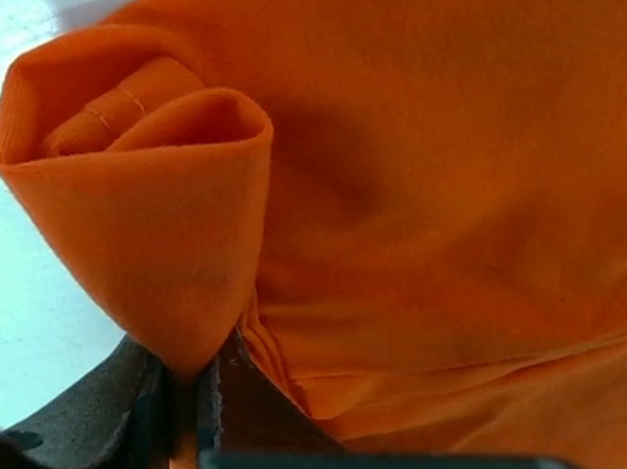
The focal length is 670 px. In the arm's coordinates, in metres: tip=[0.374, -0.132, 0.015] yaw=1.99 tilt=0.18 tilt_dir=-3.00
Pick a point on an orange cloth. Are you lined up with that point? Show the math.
Orange cloth: at (441, 144)
Where the gripper would land: (193, 302)
Error right in the picture ≈ 0.046 m
Error up in the picture ≈ 0.045 m
Picture right, in the arm's axes = (cos(yaw), sin(yaw)) = (cos(1.99), sin(1.99)) = (-0.407, 0.913)
Picture up, in the arm's axes = (-sin(yaw), cos(yaw)) = (-0.913, -0.407)
Move = error right · picture right + error up · picture up = 0.046 · (-0.407, 0.913) + 0.045 · (-0.913, -0.407) = (-0.060, 0.024) m
Target = tip + move = (0.374, -0.132) + (-0.060, 0.024) = (0.314, -0.108) m
Length of the move = √((-0.060)² + 0.024²) = 0.065 m
Lined up (within 0.02 m)? 0.065 ≥ 0.02, so no
